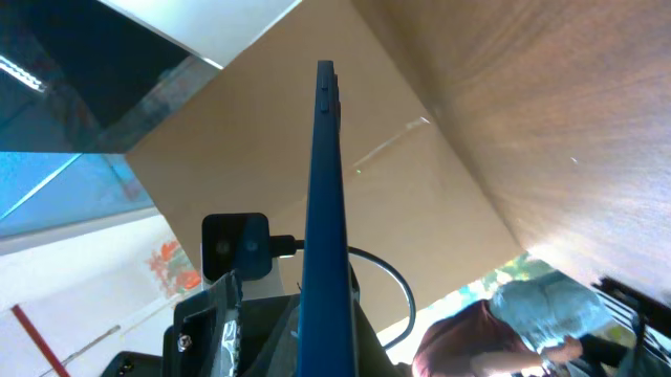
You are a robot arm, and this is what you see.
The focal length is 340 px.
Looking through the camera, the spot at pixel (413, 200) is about 32.6 in away.
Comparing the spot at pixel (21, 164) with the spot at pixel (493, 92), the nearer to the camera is the spot at pixel (493, 92).
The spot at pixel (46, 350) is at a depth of 68.6 in.
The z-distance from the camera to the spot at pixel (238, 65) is 33.8 in.
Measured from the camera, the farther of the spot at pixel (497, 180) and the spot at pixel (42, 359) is the spot at pixel (42, 359).
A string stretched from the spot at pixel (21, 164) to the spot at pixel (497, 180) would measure 44.6 in.
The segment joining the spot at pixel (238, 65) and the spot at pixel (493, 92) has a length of 25.5 in.
